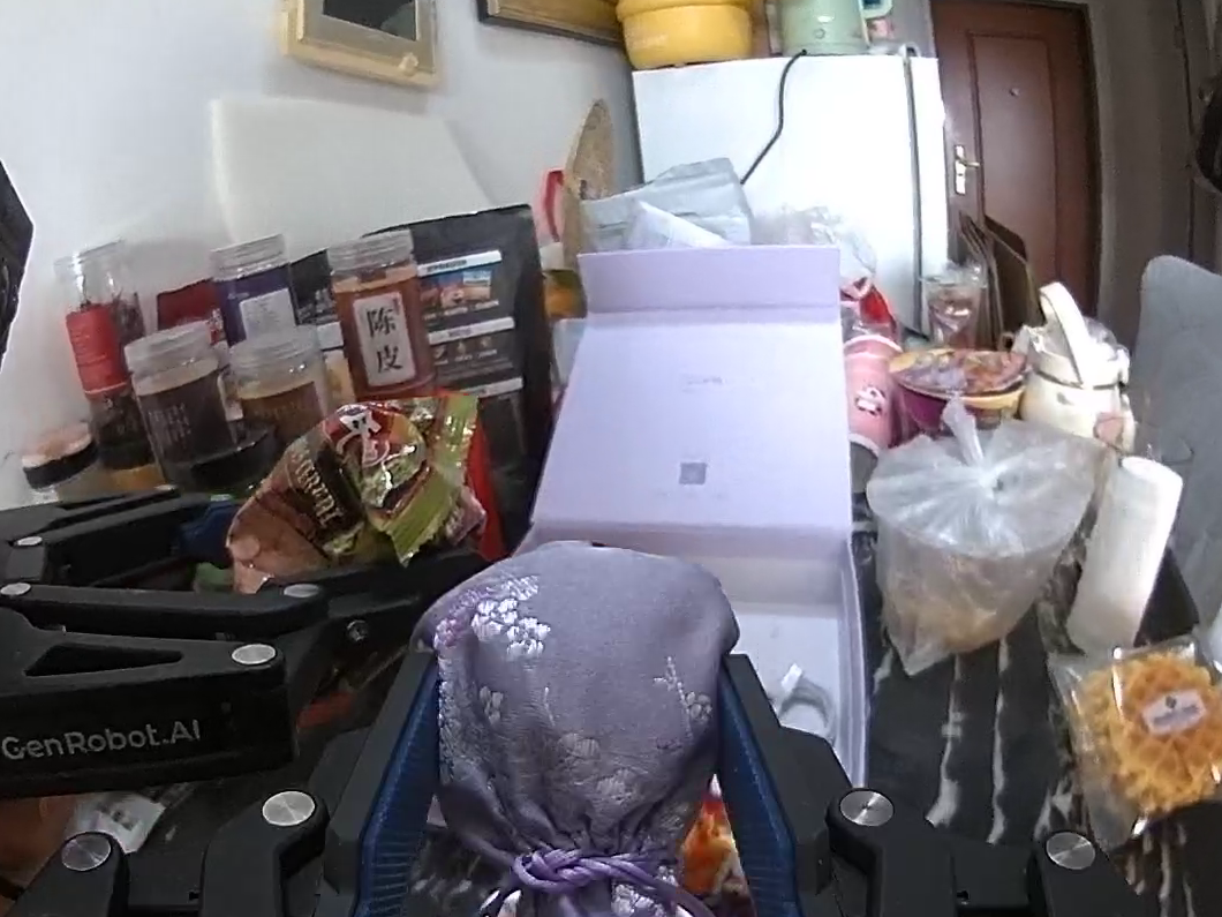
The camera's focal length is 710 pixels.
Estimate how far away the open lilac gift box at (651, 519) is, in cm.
49.5
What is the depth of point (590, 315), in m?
0.621
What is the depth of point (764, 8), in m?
1.031
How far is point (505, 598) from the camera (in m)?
0.115
